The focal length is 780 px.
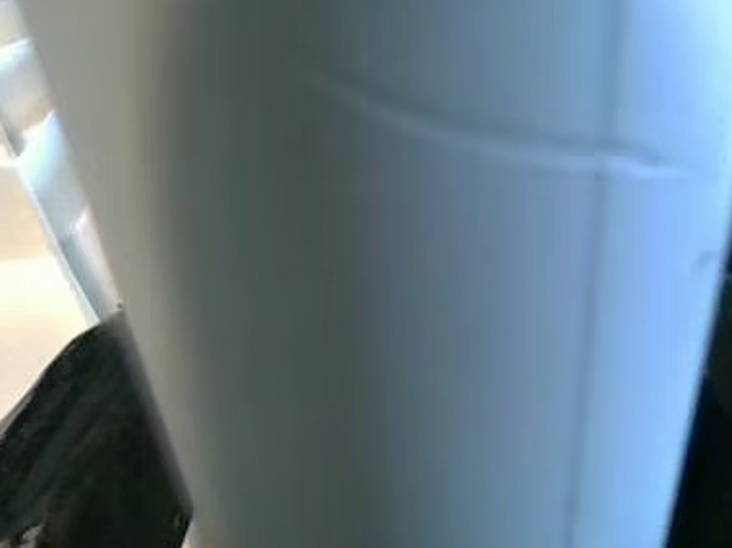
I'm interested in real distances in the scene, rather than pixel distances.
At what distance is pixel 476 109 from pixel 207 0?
0.054 feet

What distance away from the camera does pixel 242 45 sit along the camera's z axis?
0.146ft

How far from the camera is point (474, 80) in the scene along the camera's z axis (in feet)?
0.139

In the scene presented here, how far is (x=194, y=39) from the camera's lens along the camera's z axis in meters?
0.046

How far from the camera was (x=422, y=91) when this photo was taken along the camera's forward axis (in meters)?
0.043

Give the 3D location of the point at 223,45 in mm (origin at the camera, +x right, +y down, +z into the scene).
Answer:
(-8, -13, 45)

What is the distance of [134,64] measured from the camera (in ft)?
0.171

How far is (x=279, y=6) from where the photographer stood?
0.043m

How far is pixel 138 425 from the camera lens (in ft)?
0.226

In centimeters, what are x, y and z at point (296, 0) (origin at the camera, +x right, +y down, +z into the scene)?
(-0.4, -1.5, 4.2)

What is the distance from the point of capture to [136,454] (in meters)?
0.069
